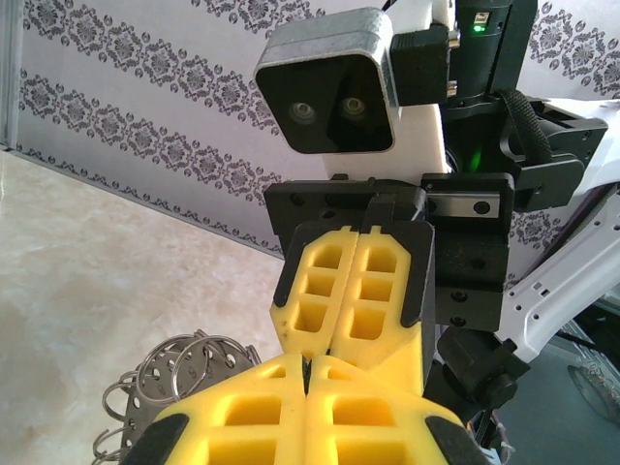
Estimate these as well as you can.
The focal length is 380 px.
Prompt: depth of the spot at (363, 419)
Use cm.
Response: 7.4 centimeters

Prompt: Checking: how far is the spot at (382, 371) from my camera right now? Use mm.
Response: 110 millimeters

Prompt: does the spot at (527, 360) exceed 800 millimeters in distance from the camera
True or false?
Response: false

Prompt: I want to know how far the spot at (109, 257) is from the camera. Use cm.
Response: 49.4 centimeters

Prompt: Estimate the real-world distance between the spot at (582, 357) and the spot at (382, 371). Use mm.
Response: 935 millimeters

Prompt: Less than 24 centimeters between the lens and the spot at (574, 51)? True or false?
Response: false

